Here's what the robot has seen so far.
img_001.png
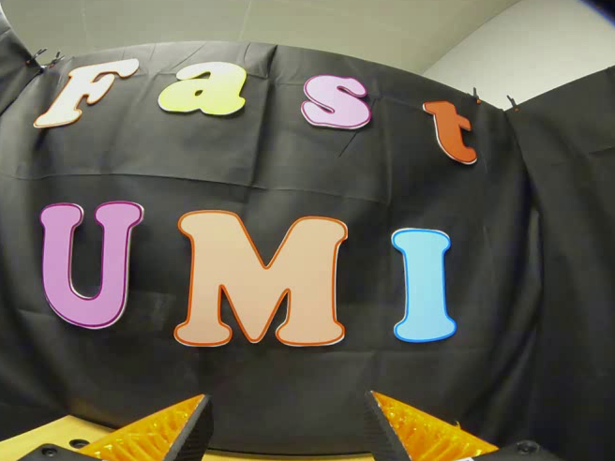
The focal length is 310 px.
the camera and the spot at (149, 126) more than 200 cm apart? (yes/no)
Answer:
no
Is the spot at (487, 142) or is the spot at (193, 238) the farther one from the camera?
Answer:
spot at (487, 142)
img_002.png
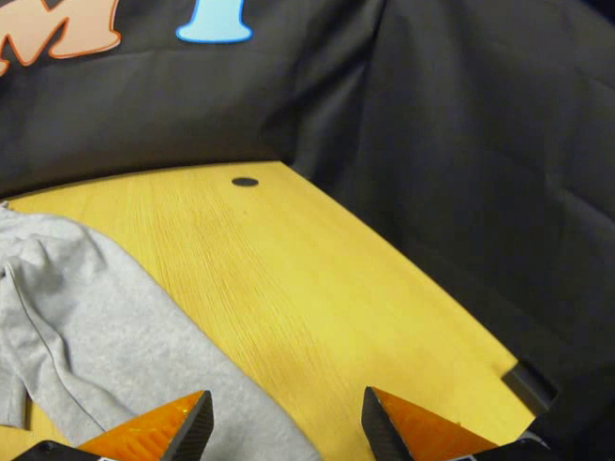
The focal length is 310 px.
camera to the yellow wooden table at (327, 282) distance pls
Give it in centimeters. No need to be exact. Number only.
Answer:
37
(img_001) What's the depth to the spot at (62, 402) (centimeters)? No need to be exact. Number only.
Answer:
46
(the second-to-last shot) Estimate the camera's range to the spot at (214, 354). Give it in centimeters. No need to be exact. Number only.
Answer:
56
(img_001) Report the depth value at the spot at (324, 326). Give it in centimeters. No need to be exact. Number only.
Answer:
60
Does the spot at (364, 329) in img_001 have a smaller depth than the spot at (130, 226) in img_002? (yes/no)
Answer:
no
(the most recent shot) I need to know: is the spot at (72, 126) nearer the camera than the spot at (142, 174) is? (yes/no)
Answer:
yes
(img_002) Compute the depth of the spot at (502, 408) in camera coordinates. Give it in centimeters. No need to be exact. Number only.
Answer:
21
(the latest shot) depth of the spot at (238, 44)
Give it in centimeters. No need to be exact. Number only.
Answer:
54
